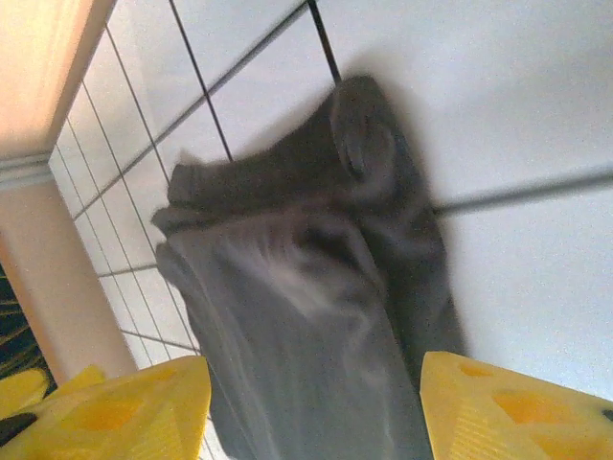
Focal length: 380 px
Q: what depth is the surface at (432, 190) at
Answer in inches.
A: 5.9 inches
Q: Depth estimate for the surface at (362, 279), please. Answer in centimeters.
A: 15.0 centimeters
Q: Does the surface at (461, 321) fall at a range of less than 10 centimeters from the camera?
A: No
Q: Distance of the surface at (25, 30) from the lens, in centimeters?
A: 30.0 centimeters
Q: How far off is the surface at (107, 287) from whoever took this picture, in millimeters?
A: 603 millimeters
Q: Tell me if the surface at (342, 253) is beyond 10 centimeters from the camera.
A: Yes
